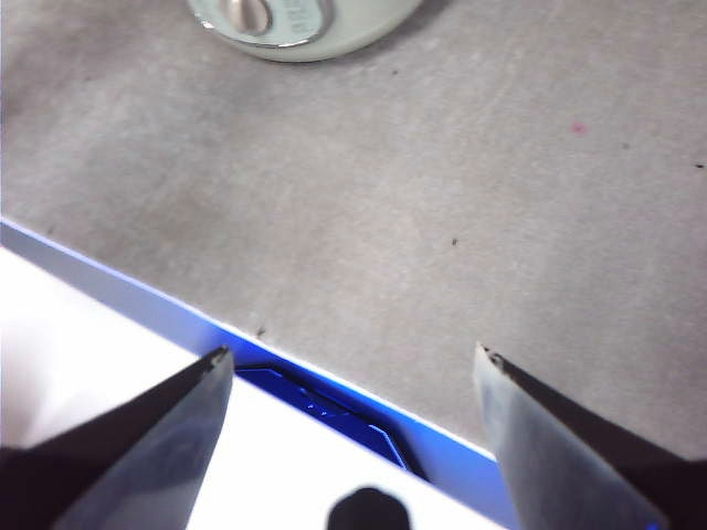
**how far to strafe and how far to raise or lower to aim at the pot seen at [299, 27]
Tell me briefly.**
Jog 4.6cm to the left and 10.2cm up.

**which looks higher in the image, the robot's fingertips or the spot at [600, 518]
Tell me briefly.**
In the image, the robot's fingertips appear higher than the spot at [600, 518].

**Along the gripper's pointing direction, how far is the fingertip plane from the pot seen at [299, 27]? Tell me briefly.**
29.8cm more.

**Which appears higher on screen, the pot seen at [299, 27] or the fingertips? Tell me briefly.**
In the image, the pot seen at [299, 27] appears higher than the fingertips.

